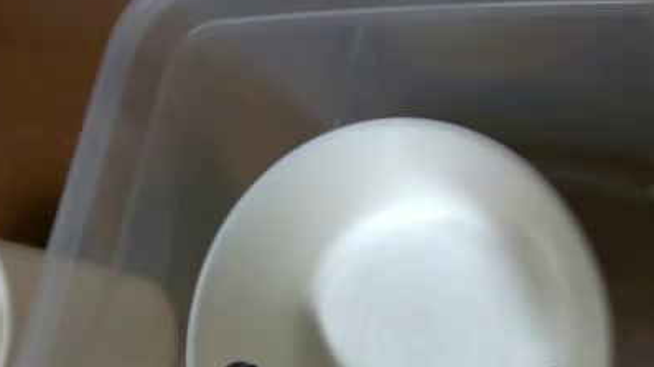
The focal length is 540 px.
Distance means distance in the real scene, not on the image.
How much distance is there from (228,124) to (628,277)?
136 millimetres

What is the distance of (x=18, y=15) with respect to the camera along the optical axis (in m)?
0.377

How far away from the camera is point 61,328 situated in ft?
0.472

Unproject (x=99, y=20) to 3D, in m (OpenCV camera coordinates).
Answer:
(-0.130, -0.094, 0.333)

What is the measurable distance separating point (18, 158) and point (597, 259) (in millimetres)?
321

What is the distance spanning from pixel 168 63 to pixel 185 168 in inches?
1.19

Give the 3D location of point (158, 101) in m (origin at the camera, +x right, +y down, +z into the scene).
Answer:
(-0.044, -0.022, 0.152)

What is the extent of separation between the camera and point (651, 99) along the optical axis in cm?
17.0

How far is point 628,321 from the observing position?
0.157m

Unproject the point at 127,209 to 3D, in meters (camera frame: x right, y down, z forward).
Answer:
(-0.053, 0.007, 0.151)

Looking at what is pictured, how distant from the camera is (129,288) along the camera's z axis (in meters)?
0.156

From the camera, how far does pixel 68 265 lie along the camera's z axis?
143 mm

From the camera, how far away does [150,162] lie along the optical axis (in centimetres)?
15.3

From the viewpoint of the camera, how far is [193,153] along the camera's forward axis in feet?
0.540

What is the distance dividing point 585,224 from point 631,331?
37 mm

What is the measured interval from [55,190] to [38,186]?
15 mm

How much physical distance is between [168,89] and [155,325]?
0.229ft

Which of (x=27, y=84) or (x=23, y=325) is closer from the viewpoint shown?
(x=23, y=325)

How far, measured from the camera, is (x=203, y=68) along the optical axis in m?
0.159

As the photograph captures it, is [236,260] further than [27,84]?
No

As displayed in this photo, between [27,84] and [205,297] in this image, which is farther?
[27,84]
